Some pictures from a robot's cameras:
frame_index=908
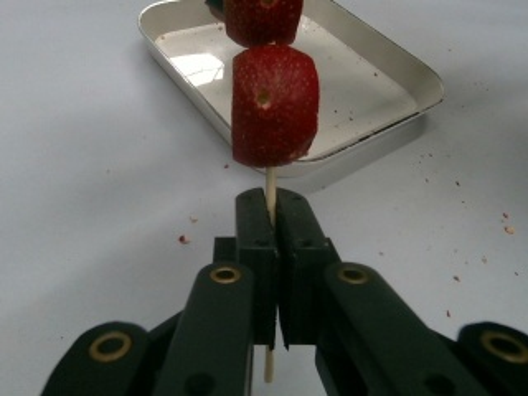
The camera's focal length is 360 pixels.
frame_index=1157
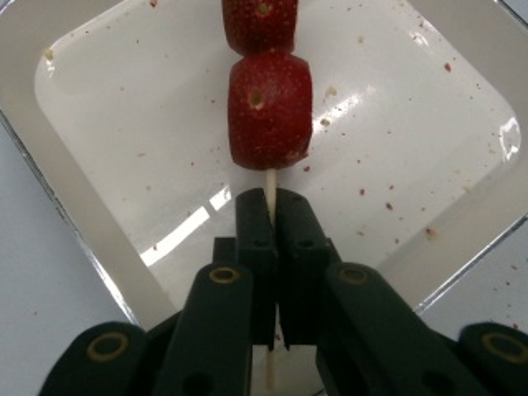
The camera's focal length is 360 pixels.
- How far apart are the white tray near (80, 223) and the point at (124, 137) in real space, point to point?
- 3.5 cm
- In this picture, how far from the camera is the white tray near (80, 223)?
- 9.5 cm
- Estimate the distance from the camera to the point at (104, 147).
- 11.5 cm
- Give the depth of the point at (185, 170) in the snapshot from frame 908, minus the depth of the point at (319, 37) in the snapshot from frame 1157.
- 3.3 cm
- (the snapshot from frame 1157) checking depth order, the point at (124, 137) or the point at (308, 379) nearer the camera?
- the point at (308, 379)
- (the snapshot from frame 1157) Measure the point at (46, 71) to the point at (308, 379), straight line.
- 12.9 cm
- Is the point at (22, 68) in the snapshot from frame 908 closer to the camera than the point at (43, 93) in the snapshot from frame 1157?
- no
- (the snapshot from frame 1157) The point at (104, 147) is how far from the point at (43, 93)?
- 3.1 cm
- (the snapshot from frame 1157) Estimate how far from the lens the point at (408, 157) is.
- 12.5 cm
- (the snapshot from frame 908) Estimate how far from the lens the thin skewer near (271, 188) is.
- 9.2 cm
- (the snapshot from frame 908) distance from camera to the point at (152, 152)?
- 16.8 cm
